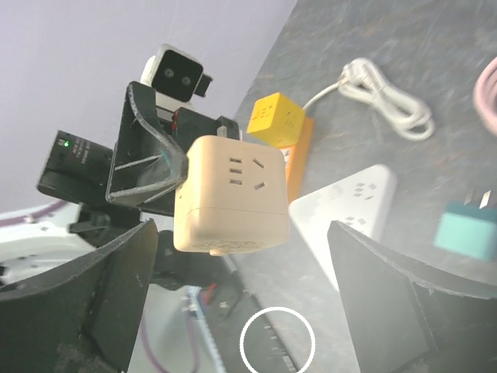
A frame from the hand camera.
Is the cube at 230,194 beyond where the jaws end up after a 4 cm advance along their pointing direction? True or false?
false
